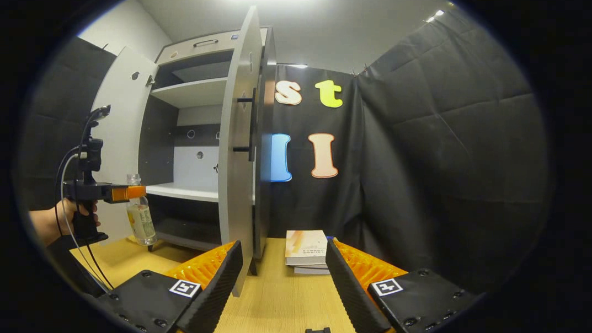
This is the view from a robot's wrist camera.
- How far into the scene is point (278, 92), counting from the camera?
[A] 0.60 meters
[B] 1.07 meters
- [B]
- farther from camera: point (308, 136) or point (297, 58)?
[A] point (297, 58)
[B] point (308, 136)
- [A]
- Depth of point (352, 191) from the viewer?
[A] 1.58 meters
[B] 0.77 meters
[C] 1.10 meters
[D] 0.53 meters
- [C]
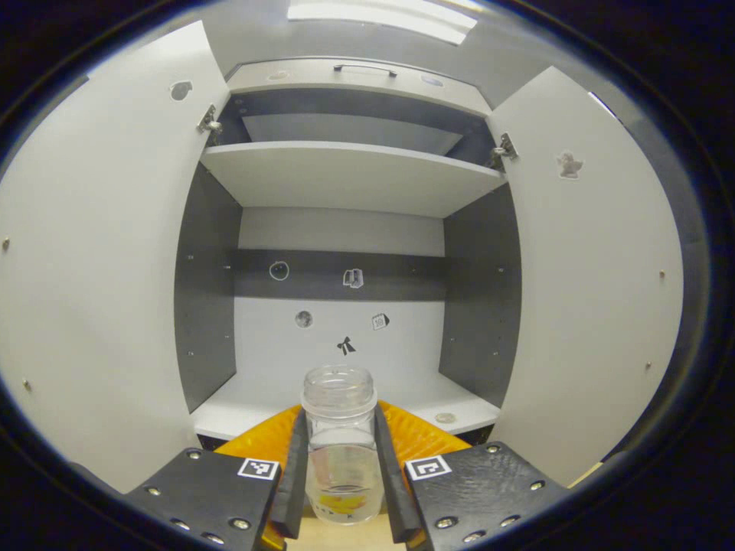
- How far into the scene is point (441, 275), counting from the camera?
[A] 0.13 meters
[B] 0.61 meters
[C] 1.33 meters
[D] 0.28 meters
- [B]
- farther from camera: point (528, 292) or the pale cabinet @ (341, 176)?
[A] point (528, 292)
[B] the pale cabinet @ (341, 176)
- [B]
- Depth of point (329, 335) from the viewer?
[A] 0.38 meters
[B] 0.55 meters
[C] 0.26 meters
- [B]
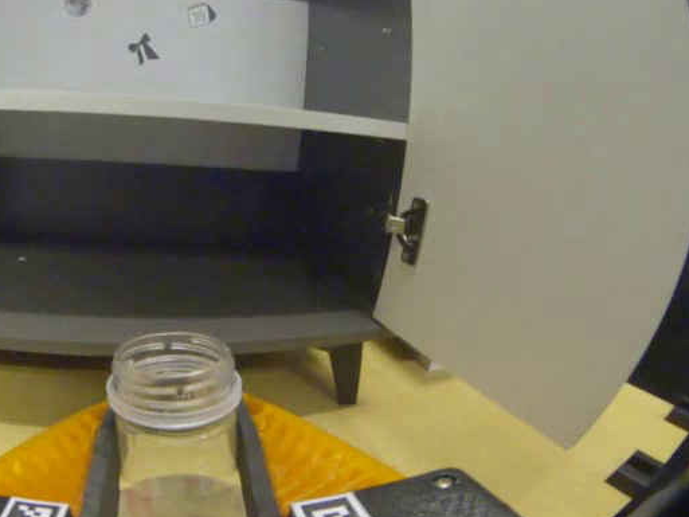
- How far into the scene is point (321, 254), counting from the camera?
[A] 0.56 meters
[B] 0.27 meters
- [A]
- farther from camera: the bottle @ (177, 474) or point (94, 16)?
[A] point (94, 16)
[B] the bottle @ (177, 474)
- [A]
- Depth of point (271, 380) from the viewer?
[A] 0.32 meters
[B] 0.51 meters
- [B]
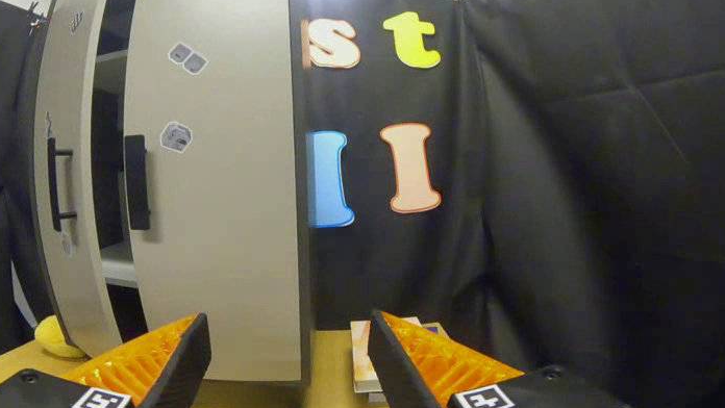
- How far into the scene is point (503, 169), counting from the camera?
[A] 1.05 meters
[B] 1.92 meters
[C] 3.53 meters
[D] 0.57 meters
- [A]
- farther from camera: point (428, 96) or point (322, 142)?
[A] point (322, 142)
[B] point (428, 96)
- [B]
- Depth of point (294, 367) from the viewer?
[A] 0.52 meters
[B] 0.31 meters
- [A]
